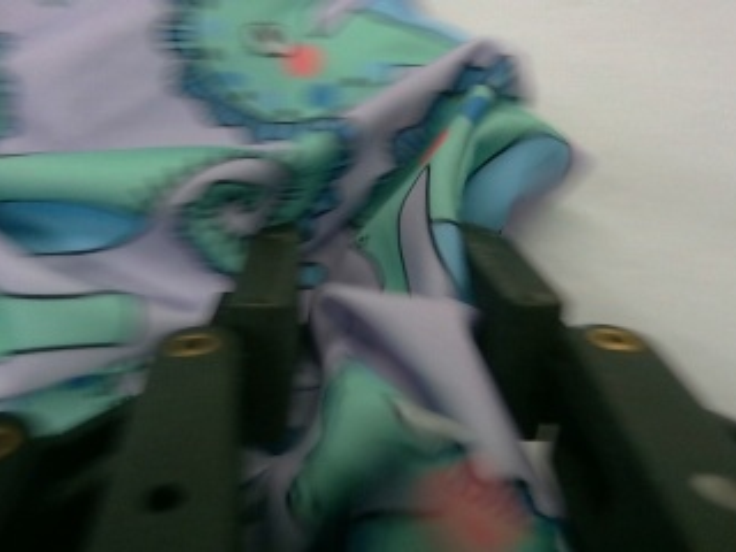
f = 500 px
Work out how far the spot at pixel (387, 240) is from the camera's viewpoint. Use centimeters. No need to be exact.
about 10 centimeters
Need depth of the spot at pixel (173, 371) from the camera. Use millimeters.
about 67 millimeters
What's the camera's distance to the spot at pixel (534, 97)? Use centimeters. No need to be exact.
about 14 centimeters
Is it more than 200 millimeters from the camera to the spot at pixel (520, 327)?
no
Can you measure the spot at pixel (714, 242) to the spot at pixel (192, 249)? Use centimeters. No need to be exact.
about 12 centimeters
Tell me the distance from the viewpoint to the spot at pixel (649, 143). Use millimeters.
about 130 millimeters
